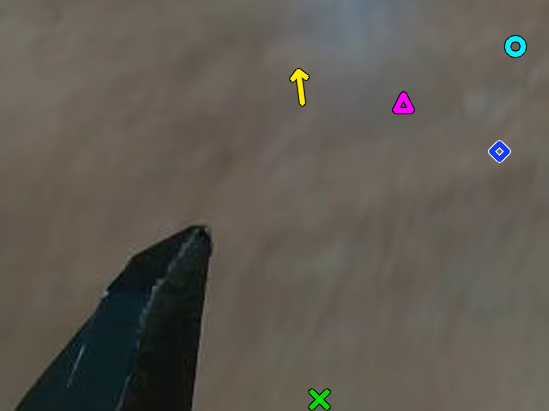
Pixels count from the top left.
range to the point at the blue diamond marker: 246 mm
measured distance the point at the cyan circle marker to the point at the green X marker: 159 mm
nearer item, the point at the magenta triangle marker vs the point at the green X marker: The point at the green X marker
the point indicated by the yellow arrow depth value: 289 mm
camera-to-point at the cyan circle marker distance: 279 mm
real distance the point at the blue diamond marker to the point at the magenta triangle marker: 41 mm
